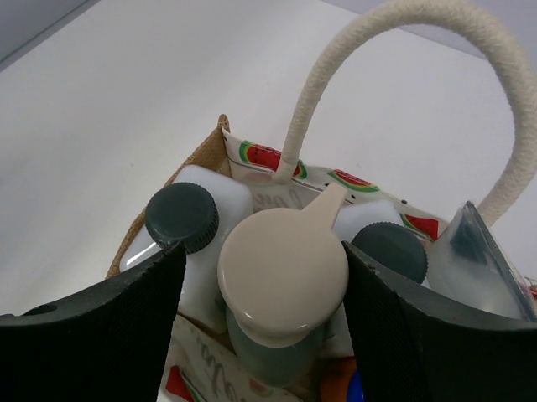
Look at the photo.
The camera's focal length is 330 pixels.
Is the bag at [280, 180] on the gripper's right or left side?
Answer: right
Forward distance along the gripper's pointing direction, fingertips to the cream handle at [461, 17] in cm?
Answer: approximately 3.5cm
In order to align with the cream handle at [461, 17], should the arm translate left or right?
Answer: right
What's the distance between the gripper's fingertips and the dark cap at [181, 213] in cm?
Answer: approximately 4.3cm
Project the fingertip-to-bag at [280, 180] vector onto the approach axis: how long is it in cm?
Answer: approximately 7.2cm
